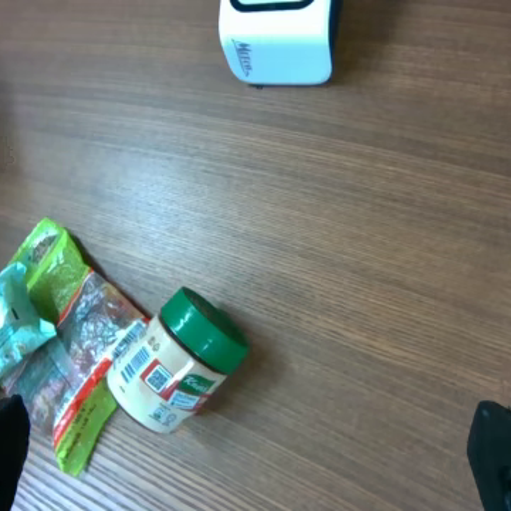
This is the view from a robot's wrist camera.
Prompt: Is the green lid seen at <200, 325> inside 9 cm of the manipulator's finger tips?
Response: no

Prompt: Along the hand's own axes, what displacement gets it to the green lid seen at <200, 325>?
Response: left 3.2 cm, then down 9.4 cm, then forward 17.9 cm

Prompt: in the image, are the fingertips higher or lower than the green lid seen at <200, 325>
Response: lower

